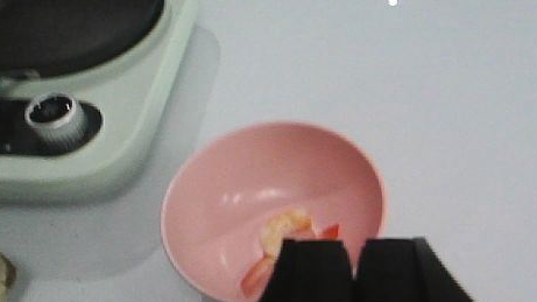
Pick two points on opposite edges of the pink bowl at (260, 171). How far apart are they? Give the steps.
Actual span ≈ 13.4 cm
Opposite edges: (165, 249), (374, 168)
Apparent span = √((374 − 165)² + (249 − 168)²) = 224 px
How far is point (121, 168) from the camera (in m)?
0.382
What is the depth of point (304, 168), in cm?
40.0
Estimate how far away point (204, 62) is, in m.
0.518
